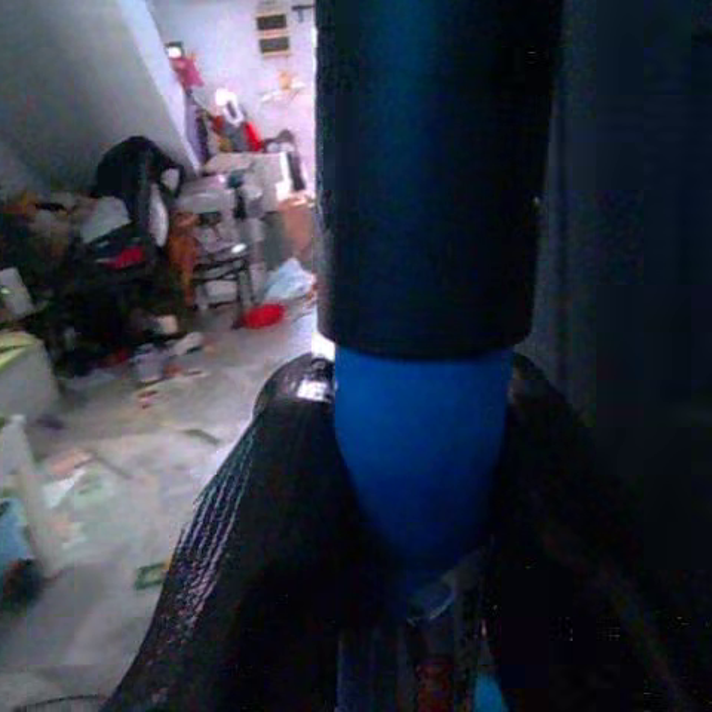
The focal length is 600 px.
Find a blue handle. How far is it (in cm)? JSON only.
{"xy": [422, 447], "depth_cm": 6.3}
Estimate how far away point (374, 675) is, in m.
0.08
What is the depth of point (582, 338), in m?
0.68
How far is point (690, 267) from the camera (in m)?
0.58
